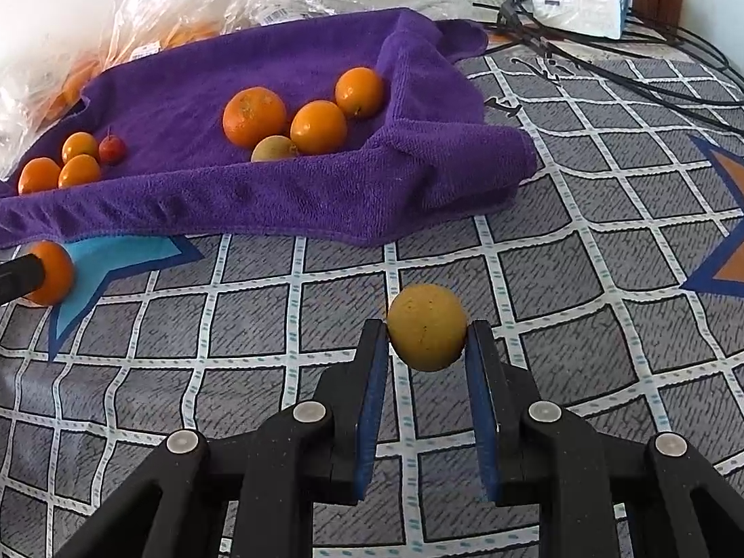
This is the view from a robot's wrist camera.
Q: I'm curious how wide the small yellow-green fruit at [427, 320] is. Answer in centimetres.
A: Somewhere near 2.2 cm.
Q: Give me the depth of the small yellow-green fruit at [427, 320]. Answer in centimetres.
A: I'd say 11.0 cm.
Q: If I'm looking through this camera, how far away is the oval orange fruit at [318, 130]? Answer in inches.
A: Roughly 8.5 in from the viewpoint.
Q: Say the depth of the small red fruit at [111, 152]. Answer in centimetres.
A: The depth is 24.5 cm.
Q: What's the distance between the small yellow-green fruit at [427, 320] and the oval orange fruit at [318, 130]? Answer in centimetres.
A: It comes to 14.2 cm.
